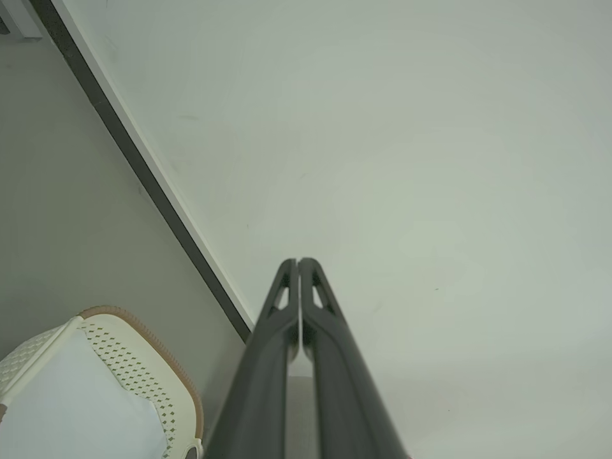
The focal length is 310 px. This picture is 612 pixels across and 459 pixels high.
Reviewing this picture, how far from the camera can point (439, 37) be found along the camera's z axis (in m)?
0.574

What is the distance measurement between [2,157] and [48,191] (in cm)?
8.2

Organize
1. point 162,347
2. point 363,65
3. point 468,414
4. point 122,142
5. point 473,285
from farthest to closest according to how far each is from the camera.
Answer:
point 468,414 → point 473,285 → point 122,142 → point 363,65 → point 162,347

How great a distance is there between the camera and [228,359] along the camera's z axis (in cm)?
86.8

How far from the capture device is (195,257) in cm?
83.1

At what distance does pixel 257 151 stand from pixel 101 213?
0.348 m

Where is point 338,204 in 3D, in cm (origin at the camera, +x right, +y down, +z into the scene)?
(7.7, -5.8, 73.6)

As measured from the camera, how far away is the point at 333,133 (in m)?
0.665

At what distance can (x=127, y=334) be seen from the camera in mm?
443

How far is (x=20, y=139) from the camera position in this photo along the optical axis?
492mm

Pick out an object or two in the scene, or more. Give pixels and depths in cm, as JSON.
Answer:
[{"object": "basket", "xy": [138, 356], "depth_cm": 46.9}]

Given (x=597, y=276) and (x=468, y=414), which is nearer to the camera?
(x=597, y=276)

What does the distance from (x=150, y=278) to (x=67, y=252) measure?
19.4 centimetres

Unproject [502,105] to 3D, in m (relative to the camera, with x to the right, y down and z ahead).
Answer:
(0.380, -0.240, 0.616)

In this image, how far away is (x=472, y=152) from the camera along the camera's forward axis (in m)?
0.660

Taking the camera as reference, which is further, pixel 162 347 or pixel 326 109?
pixel 326 109

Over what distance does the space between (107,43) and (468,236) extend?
2.928ft

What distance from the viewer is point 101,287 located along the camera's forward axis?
56.0cm
